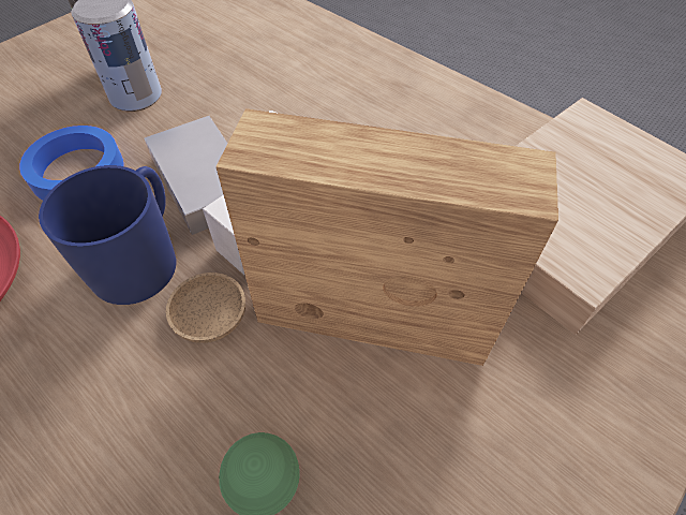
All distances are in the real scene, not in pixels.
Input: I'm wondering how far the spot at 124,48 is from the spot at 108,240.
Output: approx. 29 cm
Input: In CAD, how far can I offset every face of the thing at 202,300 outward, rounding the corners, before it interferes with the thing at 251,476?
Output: approx. 10 cm
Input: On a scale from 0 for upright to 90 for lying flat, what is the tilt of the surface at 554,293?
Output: approx. 0°
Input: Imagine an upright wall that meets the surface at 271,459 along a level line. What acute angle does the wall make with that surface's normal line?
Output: approx. 25°
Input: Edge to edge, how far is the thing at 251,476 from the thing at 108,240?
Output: approx. 18 cm
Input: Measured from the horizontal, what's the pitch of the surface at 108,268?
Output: approx. 88°
